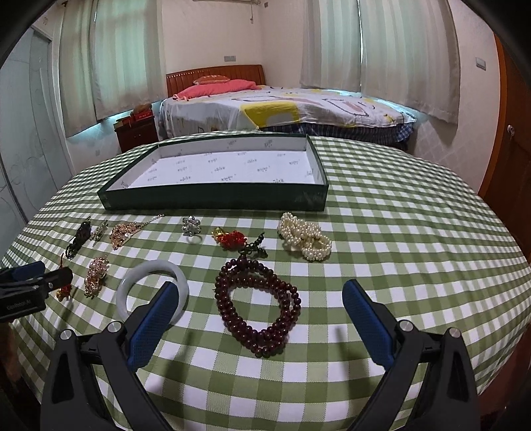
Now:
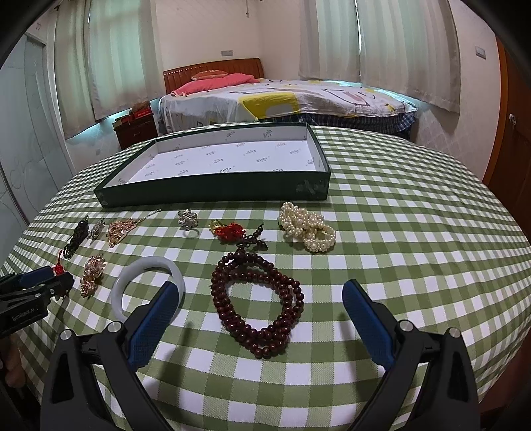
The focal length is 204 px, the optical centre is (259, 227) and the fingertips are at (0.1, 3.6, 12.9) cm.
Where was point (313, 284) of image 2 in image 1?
[309, 290]
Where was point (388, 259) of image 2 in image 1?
[380, 268]
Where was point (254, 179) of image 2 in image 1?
[255, 189]
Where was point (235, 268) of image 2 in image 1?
[237, 273]
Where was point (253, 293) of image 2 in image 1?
[253, 297]
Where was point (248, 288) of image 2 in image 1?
[249, 292]
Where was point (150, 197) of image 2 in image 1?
[153, 202]
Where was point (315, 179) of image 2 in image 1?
[313, 191]
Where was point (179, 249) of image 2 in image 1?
[183, 254]
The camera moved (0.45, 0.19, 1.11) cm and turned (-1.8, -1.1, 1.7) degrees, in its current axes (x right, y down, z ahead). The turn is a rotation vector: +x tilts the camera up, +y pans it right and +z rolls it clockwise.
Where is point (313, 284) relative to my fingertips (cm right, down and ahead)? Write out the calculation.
In image 1: (309, 290)
Lens distortion: small
With the camera's turn undone = (309, 290) rotated by (1.8, 1.1, -1.7) degrees = (314, 282)
Disparity in y = 282 - 284 = -2 px, too small to triangulate
Estimated depth ≈ 14.0 cm
Right of the camera ≈ 3.9 cm
Down from the camera ≈ 4.1 cm
Offset = (right, down, depth) - fingertips = (3.9, 4.1, 14.0) - (0.1, 3.6, 12.9) = (3.8, 0.5, 1.1) cm
Is that point where the fingertips would close? maybe
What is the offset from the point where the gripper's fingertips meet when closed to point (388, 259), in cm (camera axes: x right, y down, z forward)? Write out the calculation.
In image 1: (380, 268)
Lens distortion: too large to triangulate
Estimated depth ≈ 14.6 cm
Right of the camera ≈ 11.0 cm
Down from the camera ≈ 2.7 cm
Offset = (right, down, depth) - fingertips = (11.0, 2.7, 14.6) - (0.1, 3.6, 12.9) = (10.9, -0.9, 1.7) cm
Is that point where the fingertips would close? no
